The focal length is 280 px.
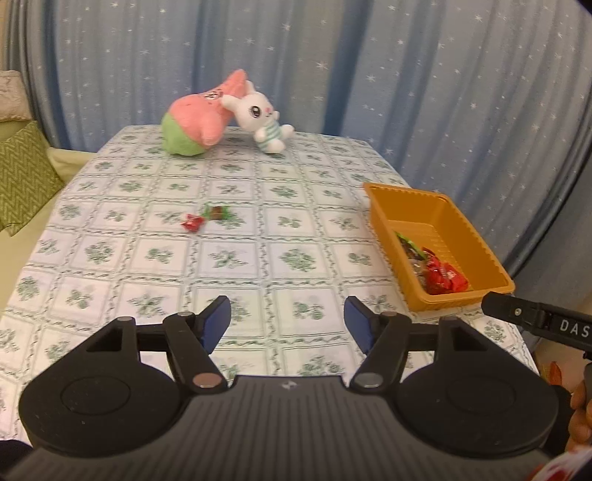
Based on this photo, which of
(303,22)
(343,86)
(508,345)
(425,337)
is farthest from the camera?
(343,86)

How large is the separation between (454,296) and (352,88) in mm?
747

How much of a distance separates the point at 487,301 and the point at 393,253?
0.689 ft

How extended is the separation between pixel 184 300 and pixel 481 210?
1266mm

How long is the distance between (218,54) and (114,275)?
31.58 inches

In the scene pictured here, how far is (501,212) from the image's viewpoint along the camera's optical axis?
38.87 inches

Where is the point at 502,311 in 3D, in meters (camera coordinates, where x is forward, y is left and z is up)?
(0.165, -0.170, -0.062)

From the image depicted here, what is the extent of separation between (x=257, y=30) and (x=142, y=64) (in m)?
0.427

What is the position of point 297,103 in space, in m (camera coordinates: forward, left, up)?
(0.786, -0.028, 0.402)

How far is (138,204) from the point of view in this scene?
426 mm

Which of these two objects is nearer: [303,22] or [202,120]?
[202,120]

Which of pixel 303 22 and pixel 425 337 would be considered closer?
pixel 425 337

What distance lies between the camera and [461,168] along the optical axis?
848 mm

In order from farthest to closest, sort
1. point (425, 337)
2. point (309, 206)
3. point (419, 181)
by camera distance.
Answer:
1. point (419, 181)
2. point (309, 206)
3. point (425, 337)

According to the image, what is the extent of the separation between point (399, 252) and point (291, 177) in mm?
297

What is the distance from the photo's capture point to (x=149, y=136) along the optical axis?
64.4cm

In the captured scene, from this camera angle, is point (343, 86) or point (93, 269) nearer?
point (93, 269)

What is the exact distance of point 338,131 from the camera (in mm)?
900

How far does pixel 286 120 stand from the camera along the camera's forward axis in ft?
2.755

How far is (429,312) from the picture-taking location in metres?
0.351

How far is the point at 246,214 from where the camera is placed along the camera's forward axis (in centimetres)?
45.7

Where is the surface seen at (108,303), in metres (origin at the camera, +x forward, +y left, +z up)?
(0.280, 0.221, -0.085)

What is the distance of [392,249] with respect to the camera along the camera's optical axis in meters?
0.392
